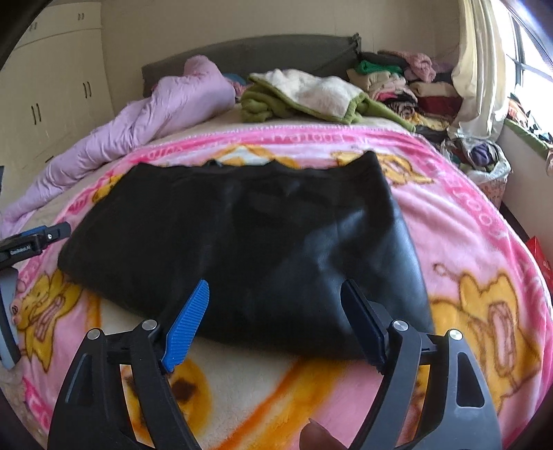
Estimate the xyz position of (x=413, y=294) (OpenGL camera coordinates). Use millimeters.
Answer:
(107, -52, -132)

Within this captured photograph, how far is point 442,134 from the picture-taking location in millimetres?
1057

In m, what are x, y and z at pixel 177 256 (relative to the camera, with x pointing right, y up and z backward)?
(-0.095, -0.029, -0.192)

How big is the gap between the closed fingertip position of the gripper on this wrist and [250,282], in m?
0.035

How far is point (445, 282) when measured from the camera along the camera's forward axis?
167mm

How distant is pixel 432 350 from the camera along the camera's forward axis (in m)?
0.055

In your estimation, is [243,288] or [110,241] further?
[110,241]

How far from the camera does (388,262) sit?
151 millimetres

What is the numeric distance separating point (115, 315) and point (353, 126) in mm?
756

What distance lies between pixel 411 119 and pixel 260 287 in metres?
1.532

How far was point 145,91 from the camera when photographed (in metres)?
1.587

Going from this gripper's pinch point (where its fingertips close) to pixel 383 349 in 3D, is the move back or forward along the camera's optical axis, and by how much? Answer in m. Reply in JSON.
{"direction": "back", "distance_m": 0.069}

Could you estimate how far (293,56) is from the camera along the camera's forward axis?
1.385 metres

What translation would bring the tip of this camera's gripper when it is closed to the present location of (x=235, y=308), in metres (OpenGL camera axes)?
(-0.029, -0.022, -0.014)

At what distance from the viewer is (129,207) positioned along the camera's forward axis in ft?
0.836

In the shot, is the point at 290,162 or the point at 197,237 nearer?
the point at 197,237

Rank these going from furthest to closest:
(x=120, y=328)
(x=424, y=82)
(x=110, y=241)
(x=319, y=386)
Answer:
1. (x=424, y=82)
2. (x=110, y=241)
3. (x=120, y=328)
4. (x=319, y=386)

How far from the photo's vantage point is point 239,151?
0.471m

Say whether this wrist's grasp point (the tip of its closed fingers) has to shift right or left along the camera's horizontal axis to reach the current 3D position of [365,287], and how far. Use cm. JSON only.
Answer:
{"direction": "right", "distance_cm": 6.5}

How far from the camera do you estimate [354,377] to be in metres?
0.121

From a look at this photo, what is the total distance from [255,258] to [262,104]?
76.3 centimetres

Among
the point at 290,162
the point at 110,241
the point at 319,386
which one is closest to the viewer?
the point at 319,386

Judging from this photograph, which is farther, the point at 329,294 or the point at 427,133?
the point at 427,133

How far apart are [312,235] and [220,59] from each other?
204.2 centimetres

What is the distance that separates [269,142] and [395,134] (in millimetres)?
403

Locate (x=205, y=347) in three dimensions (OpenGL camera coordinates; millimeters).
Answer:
(-58, -101, -152)

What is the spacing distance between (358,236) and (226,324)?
0.425 ft
